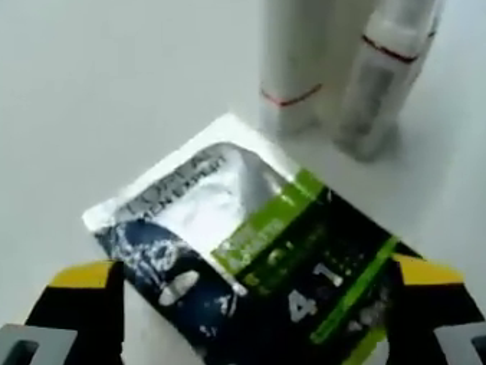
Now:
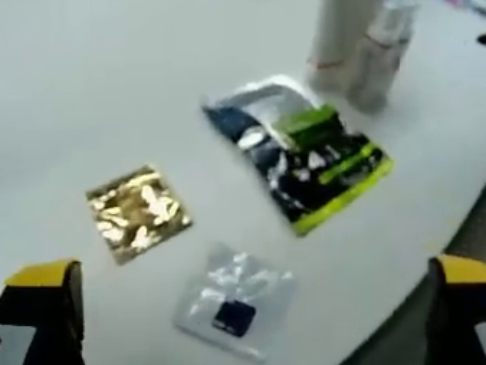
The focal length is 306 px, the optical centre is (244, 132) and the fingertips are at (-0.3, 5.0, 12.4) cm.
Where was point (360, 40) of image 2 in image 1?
[358, 49]
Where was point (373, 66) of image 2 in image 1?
[390, 97]
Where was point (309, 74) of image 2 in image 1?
[268, 113]
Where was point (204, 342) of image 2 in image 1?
out of view
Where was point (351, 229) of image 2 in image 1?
out of view
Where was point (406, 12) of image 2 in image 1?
out of view
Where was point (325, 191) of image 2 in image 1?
[323, 358]
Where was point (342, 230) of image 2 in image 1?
out of view
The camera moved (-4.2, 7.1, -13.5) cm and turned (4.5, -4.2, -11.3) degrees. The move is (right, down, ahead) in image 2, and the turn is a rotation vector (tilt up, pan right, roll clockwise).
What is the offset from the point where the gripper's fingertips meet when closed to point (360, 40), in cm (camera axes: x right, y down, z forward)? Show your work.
In image 1: (358, 49)
Lens distortion: too large to triangulate
Depth by eye: about 29.4 cm
Right of the camera: about 12.1 cm
Down from the camera: about -9.6 cm
Offset = (right, down, depth) - fingertips = (12.1, -9.6, 29.4) - (-0.3, 5.0, 12.4) = (12.4, -14.6, 17.0) cm
Would the fingertips close on that exact spot? no
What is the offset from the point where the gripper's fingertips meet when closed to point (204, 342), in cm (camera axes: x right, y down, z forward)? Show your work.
In image 1: out of view, so can't triangulate
Depth by eye: about 15.0 cm
Right of the camera: about -2.4 cm
Down from the camera: about 12.6 cm
Offset = (right, down, depth) - fingertips = (-2.4, 12.6, 15.0) - (-0.3, 5.0, 12.4) = (-2.1, 7.6, 2.6) cm
Would the fingertips close on that exact spot? no
